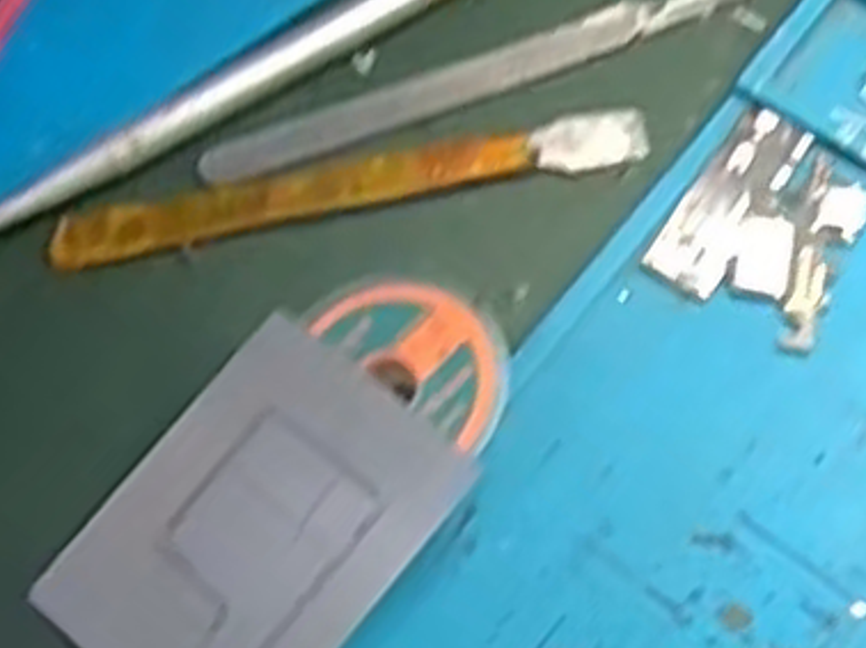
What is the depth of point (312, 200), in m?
0.291
